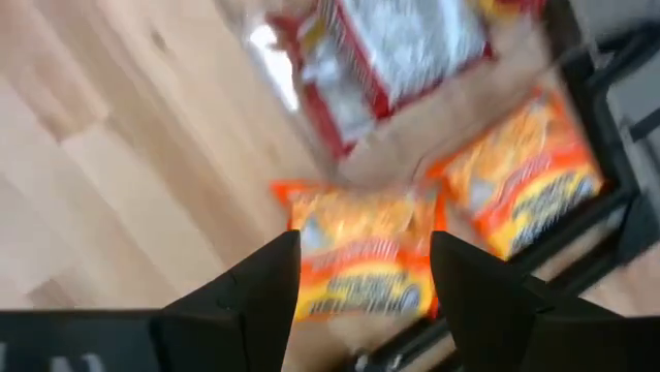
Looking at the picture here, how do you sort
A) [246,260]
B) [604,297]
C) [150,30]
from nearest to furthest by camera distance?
[246,260], [150,30], [604,297]

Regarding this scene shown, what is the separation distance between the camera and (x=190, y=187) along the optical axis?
24.7cm

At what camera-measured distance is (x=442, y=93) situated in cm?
27.5

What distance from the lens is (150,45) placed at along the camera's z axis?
0.767 ft

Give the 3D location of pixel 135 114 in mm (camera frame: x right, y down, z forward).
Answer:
(-135, -50, 236)

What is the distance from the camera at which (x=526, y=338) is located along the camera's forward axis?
6.1 centimetres

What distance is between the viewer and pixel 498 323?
2.74 inches

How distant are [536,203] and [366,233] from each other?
13.4cm

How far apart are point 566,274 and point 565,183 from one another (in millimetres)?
85

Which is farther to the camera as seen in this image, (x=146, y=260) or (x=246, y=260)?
(x=146, y=260)

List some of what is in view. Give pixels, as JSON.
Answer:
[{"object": "orange packet", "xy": [360, 262]}]

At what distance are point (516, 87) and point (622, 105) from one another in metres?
0.08

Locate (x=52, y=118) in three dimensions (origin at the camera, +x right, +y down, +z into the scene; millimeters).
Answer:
(-186, -45, 227)

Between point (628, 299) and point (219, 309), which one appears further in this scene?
point (628, 299)

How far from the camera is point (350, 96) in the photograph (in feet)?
0.66

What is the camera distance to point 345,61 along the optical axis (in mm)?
193

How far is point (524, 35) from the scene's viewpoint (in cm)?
28.2

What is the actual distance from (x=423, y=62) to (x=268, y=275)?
0.16 meters
